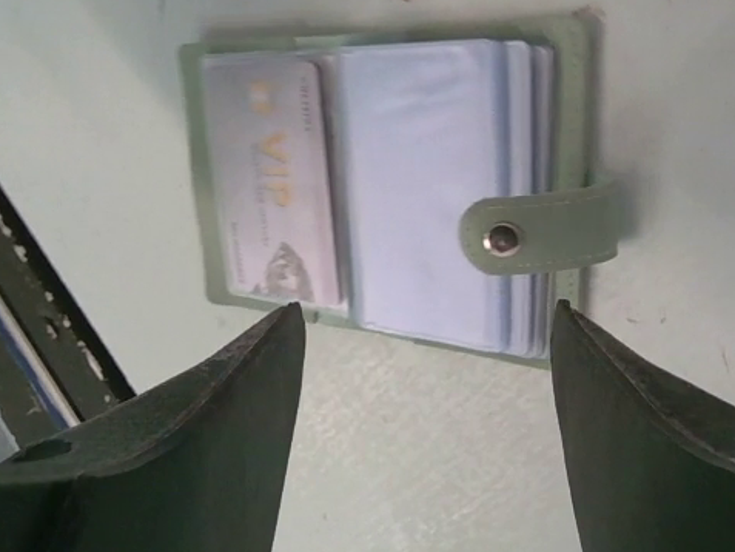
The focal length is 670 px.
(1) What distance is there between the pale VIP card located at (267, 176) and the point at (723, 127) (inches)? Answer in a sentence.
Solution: From the pale VIP card located at (267, 176) to the point at (723, 127) it is 6.0 in.
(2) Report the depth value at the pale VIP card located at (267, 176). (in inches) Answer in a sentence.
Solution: The range from the camera to the pale VIP card located at (267, 176) is 9.6 in.
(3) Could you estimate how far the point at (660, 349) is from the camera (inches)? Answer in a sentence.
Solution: The distance between the camera and the point at (660, 349) comes out to 7.2 in.
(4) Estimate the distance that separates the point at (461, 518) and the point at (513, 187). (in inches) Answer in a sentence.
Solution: distance from the point at (461, 518) to the point at (513, 187) is roughly 5.0 in
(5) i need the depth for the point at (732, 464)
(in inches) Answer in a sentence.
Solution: In this image, the depth of the point at (732, 464) is roughly 2.6 in.
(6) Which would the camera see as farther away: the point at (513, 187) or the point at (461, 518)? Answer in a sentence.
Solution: Of the pair the point at (513, 187) and the point at (461, 518), the one farther out is the point at (461, 518).
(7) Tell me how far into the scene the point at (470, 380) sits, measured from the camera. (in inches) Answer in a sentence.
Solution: Seen from the camera, the point at (470, 380) lies at a depth of 8.9 in.
